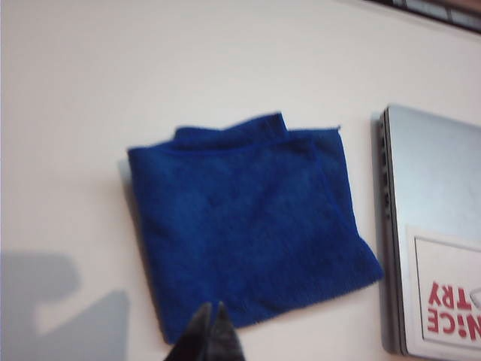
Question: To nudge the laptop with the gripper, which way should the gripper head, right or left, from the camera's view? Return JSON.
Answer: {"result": "right"}

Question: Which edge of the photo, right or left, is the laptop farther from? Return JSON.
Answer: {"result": "left"}

